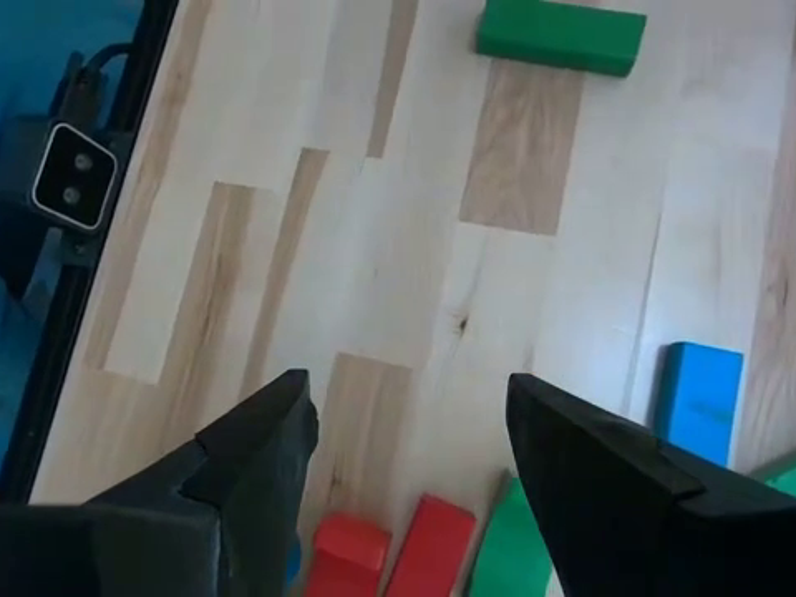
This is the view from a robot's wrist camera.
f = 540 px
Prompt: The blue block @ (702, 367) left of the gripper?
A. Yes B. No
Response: B. No

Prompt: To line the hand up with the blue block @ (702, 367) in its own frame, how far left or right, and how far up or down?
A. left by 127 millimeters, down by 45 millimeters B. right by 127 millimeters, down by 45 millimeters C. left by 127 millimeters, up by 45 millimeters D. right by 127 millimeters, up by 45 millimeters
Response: B. right by 127 millimeters, down by 45 millimeters

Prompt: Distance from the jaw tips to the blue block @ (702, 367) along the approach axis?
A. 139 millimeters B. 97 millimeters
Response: B. 97 millimeters

